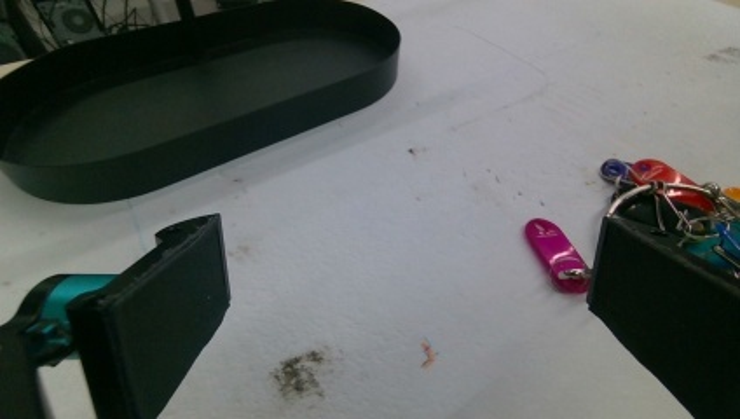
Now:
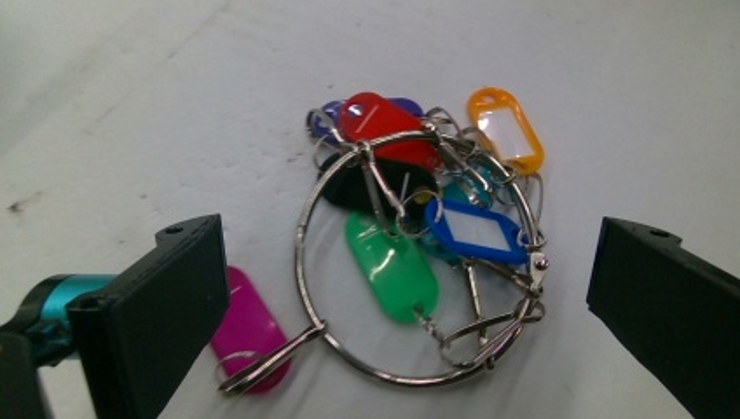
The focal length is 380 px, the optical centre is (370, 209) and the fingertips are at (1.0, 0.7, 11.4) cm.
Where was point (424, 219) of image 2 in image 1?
[712, 229]
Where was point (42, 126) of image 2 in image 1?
[425, 118]
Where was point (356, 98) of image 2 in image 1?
[646, 161]
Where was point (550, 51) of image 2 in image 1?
out of view
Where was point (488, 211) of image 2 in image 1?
out of view
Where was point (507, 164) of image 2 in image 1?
out of view
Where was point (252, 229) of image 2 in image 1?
[561, 210]
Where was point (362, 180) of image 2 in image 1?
[652, 204]
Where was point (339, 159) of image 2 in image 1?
[635, 188]
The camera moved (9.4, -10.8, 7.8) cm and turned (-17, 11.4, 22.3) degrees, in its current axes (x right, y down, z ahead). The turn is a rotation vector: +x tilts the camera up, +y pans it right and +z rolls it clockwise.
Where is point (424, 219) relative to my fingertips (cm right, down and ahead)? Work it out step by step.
Same point in image 1: (712, 229)
Lens distortion: small
Corrected for the turn = (712, 229) rotated by (17, -11.4, -22.3) degrees = (578, 11)
Parallax in y = 11 - 219 = -208 px
Pixels from centre = 11 - 209 = -198 px
Depth = (focal length × move down - pixels from centre × move ahead) / parallax = (380 × (-10.8) - (-198) × 7.8) / (-208) = (-4104 - (-1544.4)) / (-208) = -2559.6 / (-208) = 12.3 cm
Right of the camera = (x - centre x) × depth / focal length = (424 - 370) × 12.3 / 380 = 1.7 cm
Down from the camera = (y - centre y) × depth / focal length = (219 - 209) × 12.3 / 380 = 0.3 cm
From the fingertips = (right, down, depth) - fingertips = (1.7, 0.3, 12.3) - (1.0, 0.7, 11.4) = (0.7, -0.4, 0.9) cm
Is that point where the fingertips would close? maybe
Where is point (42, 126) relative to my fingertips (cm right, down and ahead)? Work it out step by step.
Same point in image 1: (425, 118)
Lens distortion: small
Corrected for the turn = (425, 118) rotated by (17, -11.4, -22.3) degrees = (285, -13)
Parallax in x = 285 - 42 = 243 px
Pixels from centre = 285 - 370 = -85 px
Depth = (focal length × move right - pixels from centre × move ahead) / parallax = (380 × 9.4 - (-85) × 7.8) / 243 = (3572 - (-663)) / 243 = 4235 / 243 = 17.4 cm
Right of the camera ≈ -15.2 cm
Down from the camera ≈ -3.9 cm
From the fingertips = (right, down, depth) - fingertips = (-15.2, -3.9, 17.4) - (1.0, 0.7, 11.4) = (-16.2, -4.6, 6.0) cm
Is that point where the fingertips would close? no
